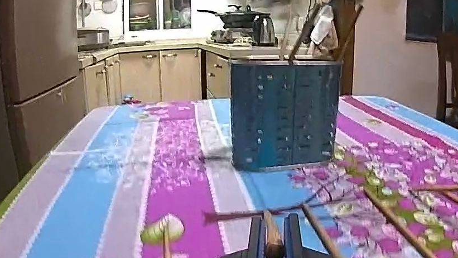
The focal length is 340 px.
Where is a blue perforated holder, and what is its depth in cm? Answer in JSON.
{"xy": [284, 109], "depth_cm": 43.3}
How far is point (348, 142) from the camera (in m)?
0.56
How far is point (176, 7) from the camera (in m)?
3.48
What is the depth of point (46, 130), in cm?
88.8
